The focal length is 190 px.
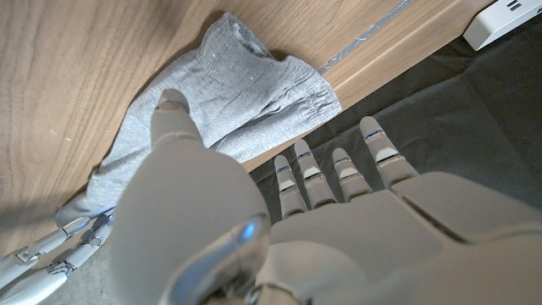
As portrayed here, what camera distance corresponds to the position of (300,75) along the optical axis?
23.4 centimetres

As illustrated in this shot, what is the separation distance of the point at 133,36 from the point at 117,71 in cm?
3.8

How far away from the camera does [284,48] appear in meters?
0.223

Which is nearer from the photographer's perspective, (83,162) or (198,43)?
(198,43)

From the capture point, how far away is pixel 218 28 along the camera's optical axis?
14.6cm

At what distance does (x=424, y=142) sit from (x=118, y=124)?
0.569 metres

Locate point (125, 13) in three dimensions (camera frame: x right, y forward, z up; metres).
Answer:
(-0.102, 0.131, 0.095)

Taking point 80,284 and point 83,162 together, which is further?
point 80,284

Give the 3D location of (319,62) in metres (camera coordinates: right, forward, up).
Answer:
(0.070, 0.275, 0.134)

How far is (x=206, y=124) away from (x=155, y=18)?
11.9 centimetres

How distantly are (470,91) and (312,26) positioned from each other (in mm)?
409

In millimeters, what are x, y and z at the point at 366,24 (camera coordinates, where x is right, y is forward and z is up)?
(123, 244, 164)

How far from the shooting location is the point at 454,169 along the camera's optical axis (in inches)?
15.78

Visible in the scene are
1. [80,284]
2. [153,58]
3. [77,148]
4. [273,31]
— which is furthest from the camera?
[80,284]

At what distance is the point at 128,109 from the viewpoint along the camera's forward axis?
19.9 cm

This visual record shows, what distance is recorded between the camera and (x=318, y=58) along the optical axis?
265 millimetres

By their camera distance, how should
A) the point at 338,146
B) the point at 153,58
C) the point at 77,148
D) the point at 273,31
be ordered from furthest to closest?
the point at 338,146 > the point at 77,148 > the point at 273,31 > the point at 153,58

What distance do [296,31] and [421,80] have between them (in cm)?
39.2

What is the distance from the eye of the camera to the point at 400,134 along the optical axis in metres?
0.453

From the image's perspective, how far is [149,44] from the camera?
6.11 inches

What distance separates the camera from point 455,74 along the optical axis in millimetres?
403

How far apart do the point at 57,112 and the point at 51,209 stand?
0.272m

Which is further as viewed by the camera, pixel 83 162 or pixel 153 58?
pixel 83 162
